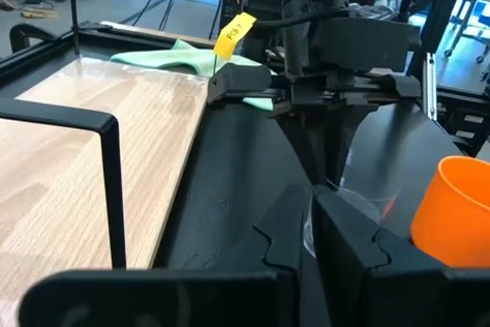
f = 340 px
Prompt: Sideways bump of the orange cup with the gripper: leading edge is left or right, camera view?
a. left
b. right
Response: b

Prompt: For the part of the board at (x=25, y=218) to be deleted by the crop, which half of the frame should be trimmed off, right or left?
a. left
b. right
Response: a

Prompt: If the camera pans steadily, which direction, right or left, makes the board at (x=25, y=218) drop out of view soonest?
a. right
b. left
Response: a

